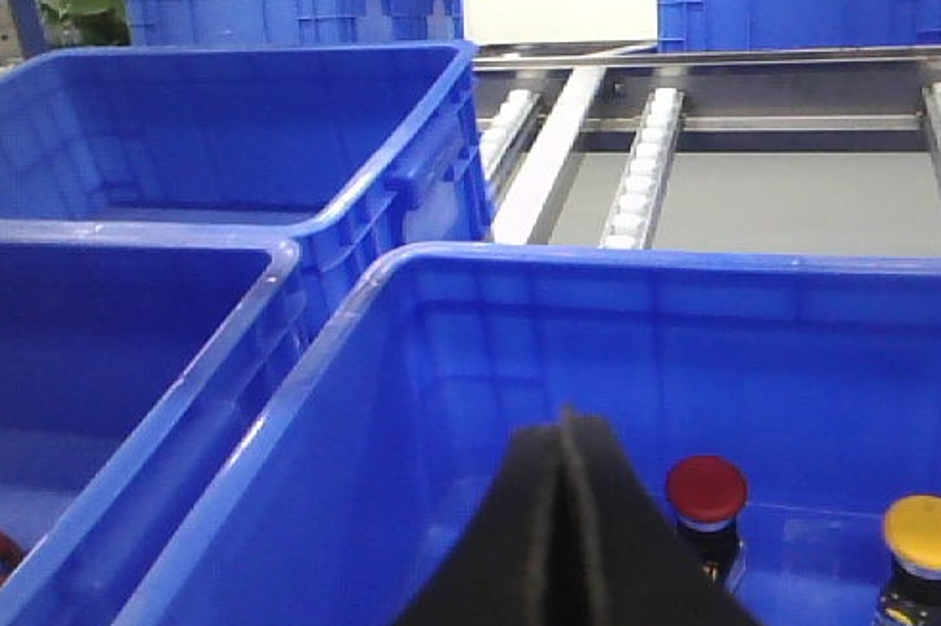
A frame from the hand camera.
> If a line-scan sensor read this frame column by column starting from the left edge, which would it capture first, the yellow button @ (928, 529) or the red button @ (708, 491)?
The red button
> Splitting the image with a vertical line between the red button @ (708, 491) and the yellow button @ (928, 529), is the yellow button @ (928, 529) in the right or left part?
Right
